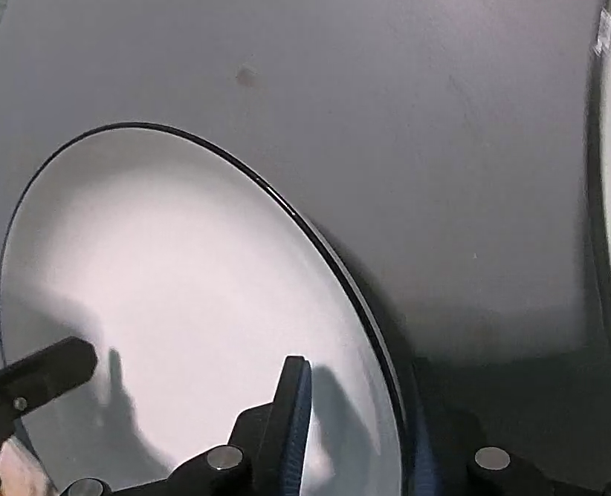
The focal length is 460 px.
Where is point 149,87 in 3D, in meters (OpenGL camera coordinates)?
(-0.059, 0.059, -0.157)

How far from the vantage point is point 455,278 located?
0.117 meters

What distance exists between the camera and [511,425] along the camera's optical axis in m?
0.113

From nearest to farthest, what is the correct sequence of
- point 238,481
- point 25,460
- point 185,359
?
point 238,481 < point 185,359 < point 25,460

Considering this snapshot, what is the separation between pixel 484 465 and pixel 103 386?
0.158 meters

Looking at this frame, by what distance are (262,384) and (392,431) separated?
0.148ft

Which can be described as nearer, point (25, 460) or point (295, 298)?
point (295, 298)

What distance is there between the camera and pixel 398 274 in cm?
12.4

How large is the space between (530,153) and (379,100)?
0.142 ft

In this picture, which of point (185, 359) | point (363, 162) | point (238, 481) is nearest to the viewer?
point (238, 481)

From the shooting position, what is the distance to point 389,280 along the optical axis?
0.411 ft

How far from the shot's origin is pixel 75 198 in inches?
5.92

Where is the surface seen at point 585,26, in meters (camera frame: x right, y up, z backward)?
(0.071, 0.059, -0.093)

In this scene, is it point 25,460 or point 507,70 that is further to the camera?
point 25,460

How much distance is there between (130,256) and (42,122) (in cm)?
9.9

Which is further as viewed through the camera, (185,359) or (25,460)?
(25,460)

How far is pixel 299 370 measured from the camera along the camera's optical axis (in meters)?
0.107

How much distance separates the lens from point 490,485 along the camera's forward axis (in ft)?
0.213

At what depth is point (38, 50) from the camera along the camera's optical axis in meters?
0.191

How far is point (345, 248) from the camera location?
0.427 feet

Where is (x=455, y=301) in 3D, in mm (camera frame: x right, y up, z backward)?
(40, -14, -117)

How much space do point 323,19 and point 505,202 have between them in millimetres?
75

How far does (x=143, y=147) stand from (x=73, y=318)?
0.281ft
